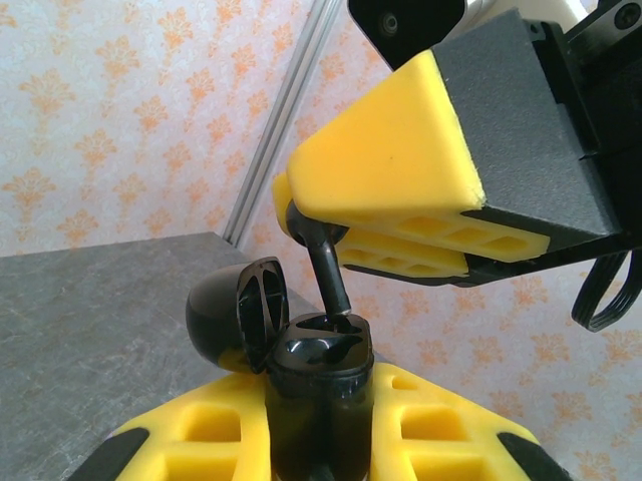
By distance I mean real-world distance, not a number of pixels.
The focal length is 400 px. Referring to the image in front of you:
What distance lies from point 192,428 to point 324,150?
0.195 ft

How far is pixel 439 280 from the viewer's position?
133 mm

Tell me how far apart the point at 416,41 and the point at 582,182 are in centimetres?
9.1

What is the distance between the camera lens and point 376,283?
0.748m

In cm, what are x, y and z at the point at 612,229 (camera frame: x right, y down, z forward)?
(6.9, -0.3, 9.2)

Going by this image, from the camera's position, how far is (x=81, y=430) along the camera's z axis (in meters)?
0.356

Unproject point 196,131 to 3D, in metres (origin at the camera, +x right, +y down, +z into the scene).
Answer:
(-0.205, -0.187, 0.671)

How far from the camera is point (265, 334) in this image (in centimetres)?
7.8

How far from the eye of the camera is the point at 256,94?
735 millimetres

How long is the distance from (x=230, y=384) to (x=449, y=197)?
55 mm

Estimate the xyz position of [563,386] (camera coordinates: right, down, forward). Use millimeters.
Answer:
(386, 227, 611)

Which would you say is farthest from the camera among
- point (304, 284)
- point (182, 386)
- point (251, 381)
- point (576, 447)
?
point (304, 284)

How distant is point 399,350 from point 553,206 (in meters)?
0.696

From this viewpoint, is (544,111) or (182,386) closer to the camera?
(544,111)

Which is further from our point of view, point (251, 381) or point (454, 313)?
point (454, 313)

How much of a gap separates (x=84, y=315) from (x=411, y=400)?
51.3cm

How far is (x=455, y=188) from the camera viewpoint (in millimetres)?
75

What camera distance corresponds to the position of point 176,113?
0.620 metres

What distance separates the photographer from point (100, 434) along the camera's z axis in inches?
14.14

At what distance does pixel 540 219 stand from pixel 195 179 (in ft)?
2.332

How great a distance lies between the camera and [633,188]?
0.096m

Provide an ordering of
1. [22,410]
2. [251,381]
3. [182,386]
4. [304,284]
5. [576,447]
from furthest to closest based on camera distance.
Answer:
[304,284] → [576,447] → [182,386] → [22,410] → [251,381]

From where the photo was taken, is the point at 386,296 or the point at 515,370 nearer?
the point at 515,370
